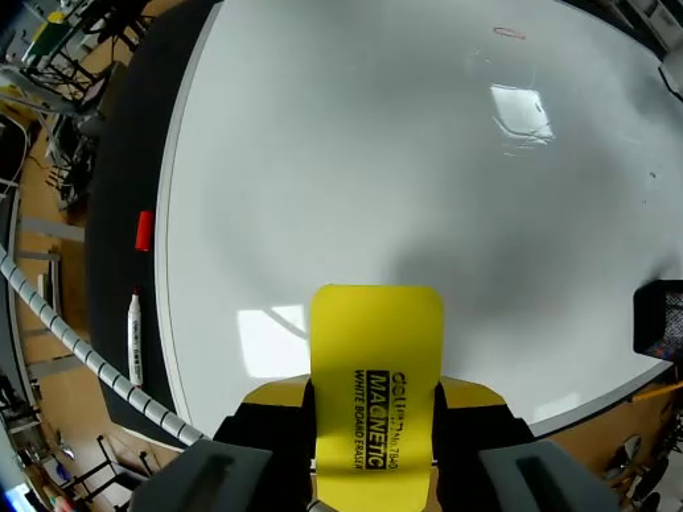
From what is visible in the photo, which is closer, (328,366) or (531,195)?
(328,366)

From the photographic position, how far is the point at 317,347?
0.093m

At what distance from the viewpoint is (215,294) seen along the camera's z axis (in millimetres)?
212

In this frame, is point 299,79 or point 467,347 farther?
point 299,79

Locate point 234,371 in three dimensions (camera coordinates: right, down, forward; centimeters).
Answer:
(-9.1, 9.4, 20.5)

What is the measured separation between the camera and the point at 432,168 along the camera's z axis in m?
0.199

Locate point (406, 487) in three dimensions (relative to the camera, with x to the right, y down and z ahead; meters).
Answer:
(0.022, 0.091, 0.079)

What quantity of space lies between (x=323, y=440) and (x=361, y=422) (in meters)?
0.016

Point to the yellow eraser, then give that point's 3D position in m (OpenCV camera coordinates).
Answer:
(375, 413), at (0.011, 0.055, 0.086)

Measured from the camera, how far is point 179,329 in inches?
8.44

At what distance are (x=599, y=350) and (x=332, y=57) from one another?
38.2 centimetres

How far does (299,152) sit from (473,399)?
0.205 m

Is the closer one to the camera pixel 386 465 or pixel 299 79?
pixel 386 465

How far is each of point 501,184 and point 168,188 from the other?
0.298 metres

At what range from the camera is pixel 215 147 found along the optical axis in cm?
22.3

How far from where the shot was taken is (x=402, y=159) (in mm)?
202

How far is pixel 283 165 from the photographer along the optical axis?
0.213m

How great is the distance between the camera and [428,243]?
19.5cm
